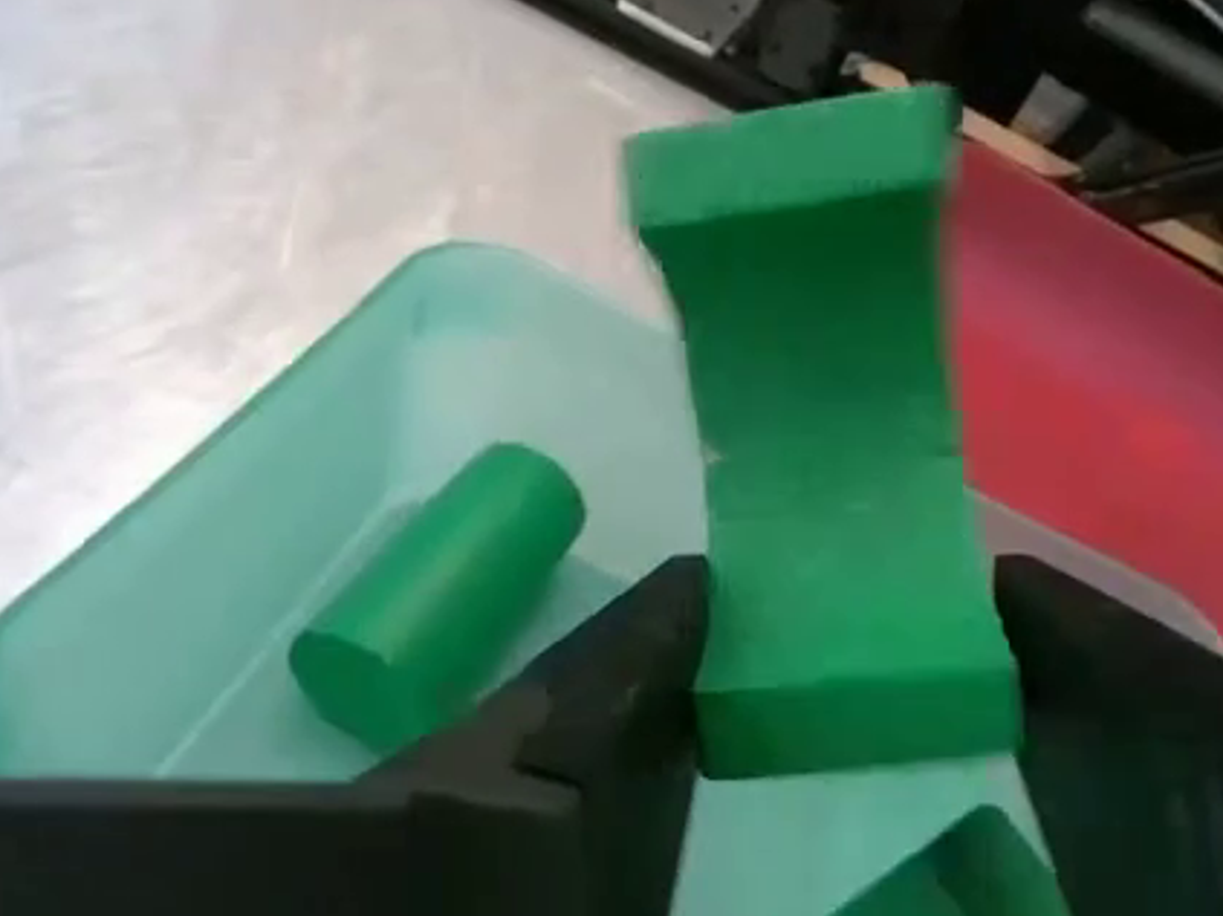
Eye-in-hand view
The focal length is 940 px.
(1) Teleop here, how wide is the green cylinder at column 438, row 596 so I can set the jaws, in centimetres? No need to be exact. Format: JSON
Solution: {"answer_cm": 3}
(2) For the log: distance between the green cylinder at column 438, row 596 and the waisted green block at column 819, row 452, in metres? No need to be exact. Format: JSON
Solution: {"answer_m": 0.10}
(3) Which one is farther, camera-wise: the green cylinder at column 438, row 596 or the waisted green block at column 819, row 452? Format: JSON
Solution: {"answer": "green cylinder"}
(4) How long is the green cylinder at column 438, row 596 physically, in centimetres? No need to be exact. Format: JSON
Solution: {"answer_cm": 7}
